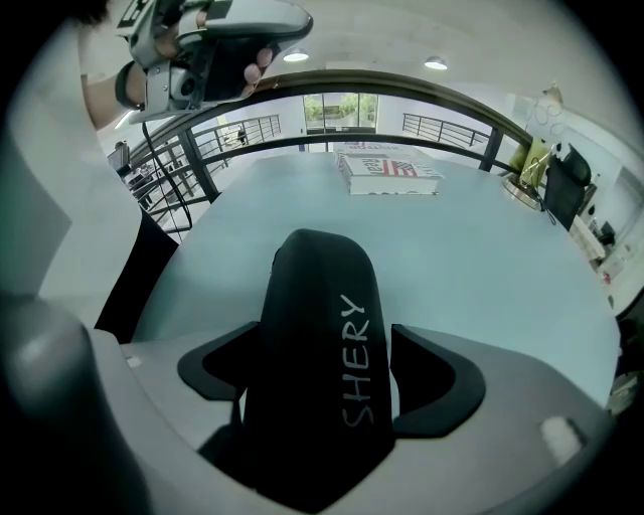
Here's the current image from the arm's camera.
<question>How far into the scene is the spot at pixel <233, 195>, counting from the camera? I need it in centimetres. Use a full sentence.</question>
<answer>The spot at pixel <233, 195> is at a depth of 26.3 centimetres.</answer>
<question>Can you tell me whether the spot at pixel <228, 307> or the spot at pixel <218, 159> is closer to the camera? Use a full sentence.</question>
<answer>Of the spot at pixel <218, 159> and the spot at pixel <228, 307>, the one nearer the lens is the spot at pixel <228, 307>.</answer>
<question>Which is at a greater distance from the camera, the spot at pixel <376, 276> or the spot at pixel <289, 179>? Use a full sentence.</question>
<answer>Measured from the camera, the farther of the spot at pixel <376, 276> and the spot at pixel <289, 179> is the spot at pixel <289, 179>.</answer>
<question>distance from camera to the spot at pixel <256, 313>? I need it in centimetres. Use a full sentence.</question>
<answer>The depth of the spot at pixel <256, 313> is 11.7 centimetres.</answer>
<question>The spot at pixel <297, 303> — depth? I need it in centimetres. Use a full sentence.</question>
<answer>As far as I can tell, the spot at pixel <297, 303> is 8.6 centimetres from the camera.</answer>
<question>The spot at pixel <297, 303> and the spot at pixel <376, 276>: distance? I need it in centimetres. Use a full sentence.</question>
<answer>The spot at pixel <376, 276> lies at a distance from the spot at pixel <297, 303> of about 8.1 centimetres.</answer>
